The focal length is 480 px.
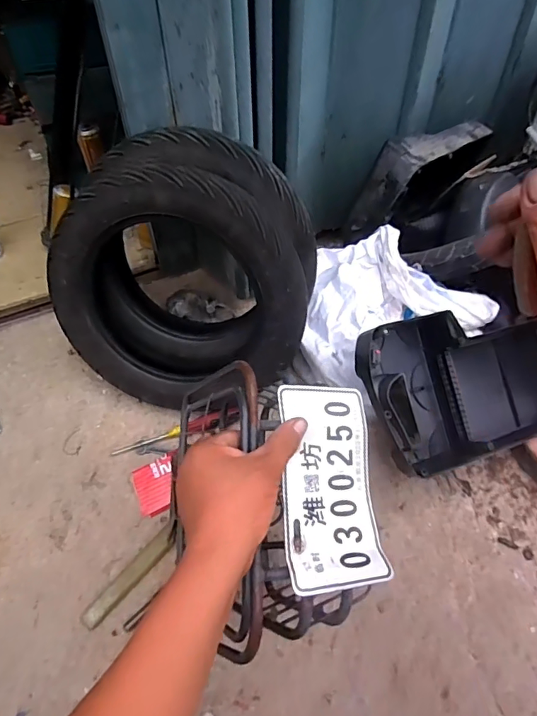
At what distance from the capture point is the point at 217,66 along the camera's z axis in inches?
23.88

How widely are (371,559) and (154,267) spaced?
0.723 meters

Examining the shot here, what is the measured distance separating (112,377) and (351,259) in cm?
46.7

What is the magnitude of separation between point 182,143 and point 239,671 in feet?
2.226

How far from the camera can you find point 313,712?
58.5 cm

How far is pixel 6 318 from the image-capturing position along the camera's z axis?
888mm

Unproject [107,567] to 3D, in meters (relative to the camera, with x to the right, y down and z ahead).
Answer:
(-0.226, 0.295, 0.674)

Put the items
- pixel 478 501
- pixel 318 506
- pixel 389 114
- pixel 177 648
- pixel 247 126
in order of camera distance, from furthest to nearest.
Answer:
1. pixel 389 114
2. pixel 478 501
3. pixel 247 126
4. pixel 318 506
5. pixel 177 648

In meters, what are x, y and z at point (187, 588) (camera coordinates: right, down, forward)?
(-0.056, 0.156, 0.328)

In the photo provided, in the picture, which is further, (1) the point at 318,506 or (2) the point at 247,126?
(2) the point at 247,126

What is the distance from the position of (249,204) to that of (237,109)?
0.530ft

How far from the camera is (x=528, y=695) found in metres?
0.591

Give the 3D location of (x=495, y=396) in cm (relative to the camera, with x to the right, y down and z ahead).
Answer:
(37.1, 6.2, 78.5)

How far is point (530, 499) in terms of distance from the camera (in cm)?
73.6

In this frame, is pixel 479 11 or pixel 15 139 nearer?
pixel 479 11

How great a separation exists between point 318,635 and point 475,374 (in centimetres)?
46.6

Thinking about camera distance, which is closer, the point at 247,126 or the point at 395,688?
the point at 395,688

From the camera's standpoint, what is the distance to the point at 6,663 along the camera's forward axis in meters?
0.613

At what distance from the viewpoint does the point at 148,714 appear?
28.9cm

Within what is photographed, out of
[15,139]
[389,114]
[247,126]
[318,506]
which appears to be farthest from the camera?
[15,139]

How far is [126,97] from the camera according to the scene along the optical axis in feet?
2.274

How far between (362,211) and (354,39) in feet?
0.921

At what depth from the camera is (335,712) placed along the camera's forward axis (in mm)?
586
